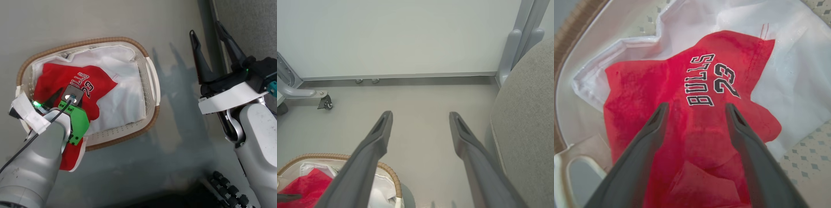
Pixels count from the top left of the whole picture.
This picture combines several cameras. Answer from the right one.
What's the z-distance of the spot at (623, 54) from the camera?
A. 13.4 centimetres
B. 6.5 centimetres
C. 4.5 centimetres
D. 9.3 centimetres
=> A. 13.4 centimetres
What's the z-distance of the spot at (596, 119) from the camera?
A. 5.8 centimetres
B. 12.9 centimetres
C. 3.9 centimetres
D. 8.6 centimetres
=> B. 12.9 centimetres
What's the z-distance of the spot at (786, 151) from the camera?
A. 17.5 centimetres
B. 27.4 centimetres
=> A. 17.5 centimetres
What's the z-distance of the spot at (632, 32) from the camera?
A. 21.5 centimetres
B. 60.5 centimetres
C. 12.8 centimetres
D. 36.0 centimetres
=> C. 12.8 centimetres
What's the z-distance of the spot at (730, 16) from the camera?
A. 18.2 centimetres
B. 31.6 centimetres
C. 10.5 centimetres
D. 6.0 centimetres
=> A. 18.2 centimetres
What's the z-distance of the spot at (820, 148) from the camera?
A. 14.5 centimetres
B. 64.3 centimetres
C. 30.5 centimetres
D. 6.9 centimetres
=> A. 14.5 centimetres
